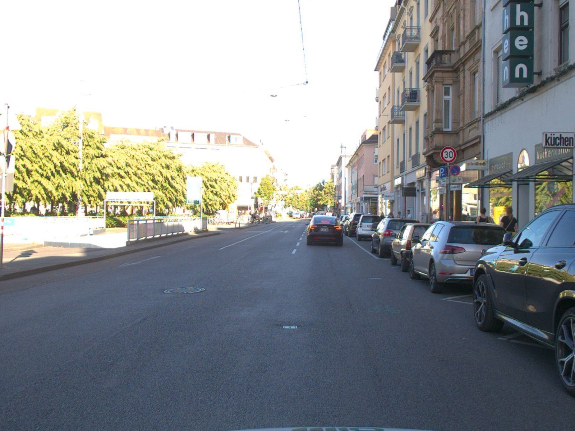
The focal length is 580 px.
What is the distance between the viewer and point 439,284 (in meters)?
11.7

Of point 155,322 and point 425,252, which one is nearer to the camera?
point 155,322

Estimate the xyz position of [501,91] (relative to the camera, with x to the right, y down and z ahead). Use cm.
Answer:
(816, -449, 2180)

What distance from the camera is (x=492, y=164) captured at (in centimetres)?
2251

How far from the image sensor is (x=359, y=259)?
1951 centimetres

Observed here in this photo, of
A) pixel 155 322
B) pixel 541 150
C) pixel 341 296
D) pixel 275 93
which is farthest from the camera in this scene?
pixel 275 93

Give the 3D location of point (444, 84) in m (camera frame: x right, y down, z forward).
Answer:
(7.72, -6.14, 28.33)

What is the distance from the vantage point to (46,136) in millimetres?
42177

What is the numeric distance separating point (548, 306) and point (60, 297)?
26.8ft

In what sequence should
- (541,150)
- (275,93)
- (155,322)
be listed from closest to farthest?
(155,322)
(541,150)
(275,93)

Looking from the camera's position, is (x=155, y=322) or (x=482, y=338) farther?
(x=155, y=322)

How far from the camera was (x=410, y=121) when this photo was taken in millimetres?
42296

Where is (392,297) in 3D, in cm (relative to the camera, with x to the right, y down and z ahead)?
(194, 143, 1059)

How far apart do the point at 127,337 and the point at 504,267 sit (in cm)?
469

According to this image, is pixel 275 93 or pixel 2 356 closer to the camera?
pixel 2 356

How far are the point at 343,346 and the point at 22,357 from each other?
3390mm

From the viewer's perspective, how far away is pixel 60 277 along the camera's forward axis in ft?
46.1

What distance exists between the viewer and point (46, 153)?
41475 millimetres

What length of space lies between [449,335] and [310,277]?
6331 mm

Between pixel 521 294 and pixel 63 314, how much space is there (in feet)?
21.2

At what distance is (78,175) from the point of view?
43.8m

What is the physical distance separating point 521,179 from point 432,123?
1110 cm

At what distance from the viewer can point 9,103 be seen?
50.9 ft
